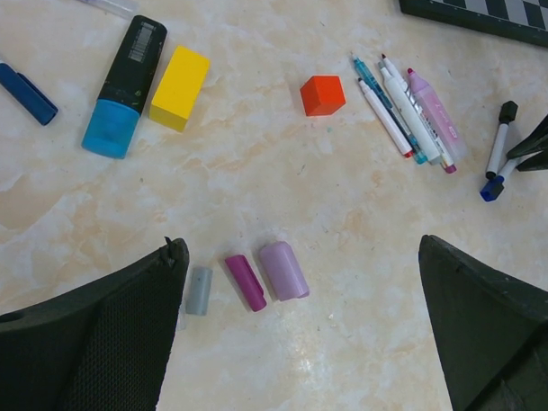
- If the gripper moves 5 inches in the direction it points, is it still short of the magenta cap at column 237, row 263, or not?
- No.
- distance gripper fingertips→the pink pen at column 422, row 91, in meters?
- About 0.283 meters.
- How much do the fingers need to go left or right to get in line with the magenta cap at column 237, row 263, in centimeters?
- 4.7 centimeters left.
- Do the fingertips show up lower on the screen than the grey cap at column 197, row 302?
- No.
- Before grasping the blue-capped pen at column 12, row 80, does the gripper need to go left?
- Yes.
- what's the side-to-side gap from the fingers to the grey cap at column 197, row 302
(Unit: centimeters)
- 6.9 centimeters left.
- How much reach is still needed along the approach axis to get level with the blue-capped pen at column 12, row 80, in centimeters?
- About 11.9 centimeters.
